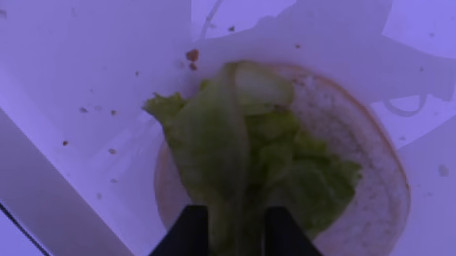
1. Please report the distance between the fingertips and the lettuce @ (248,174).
approximately 2 cm
